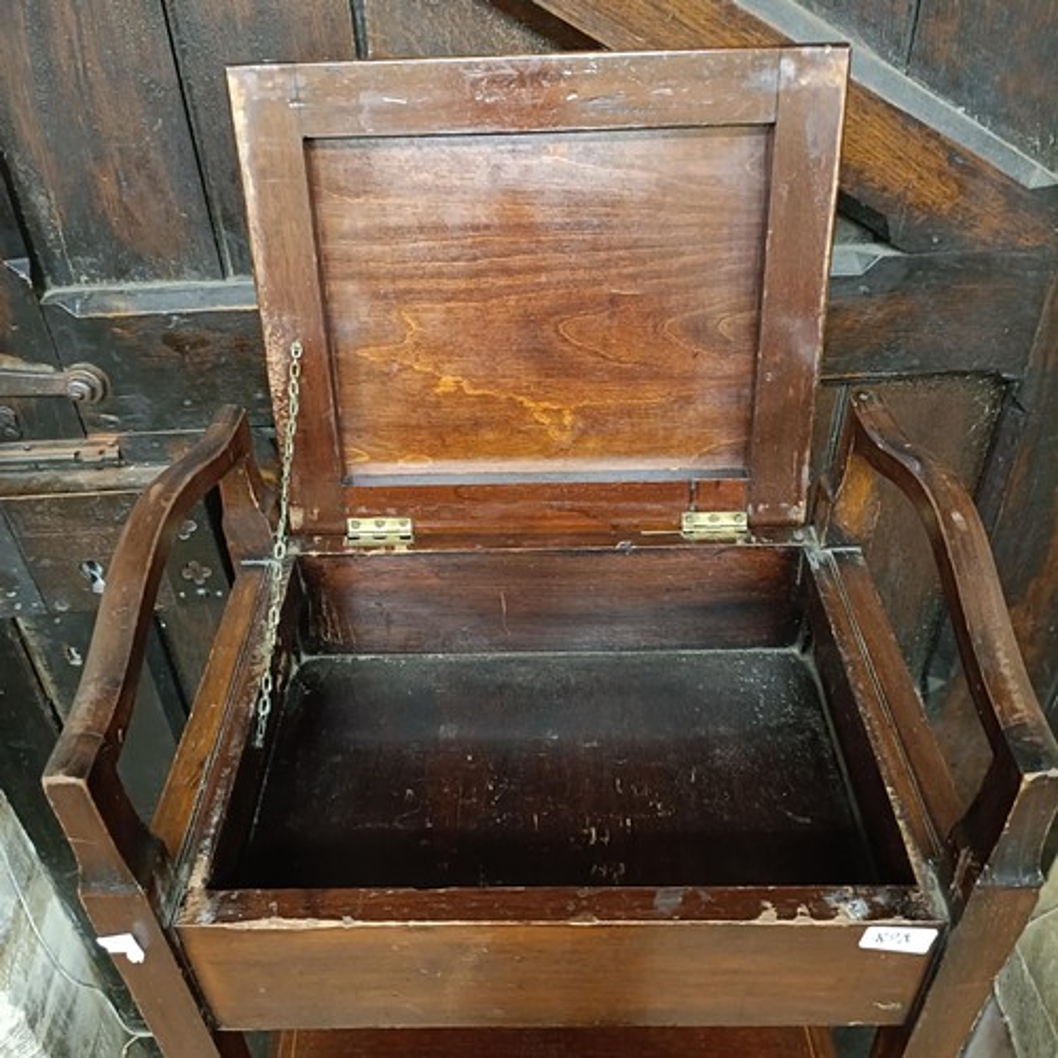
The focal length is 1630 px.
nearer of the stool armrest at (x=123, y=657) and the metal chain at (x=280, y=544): stool armrest
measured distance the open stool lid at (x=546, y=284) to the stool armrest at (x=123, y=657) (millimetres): 392
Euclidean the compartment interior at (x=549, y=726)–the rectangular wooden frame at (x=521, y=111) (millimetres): 430
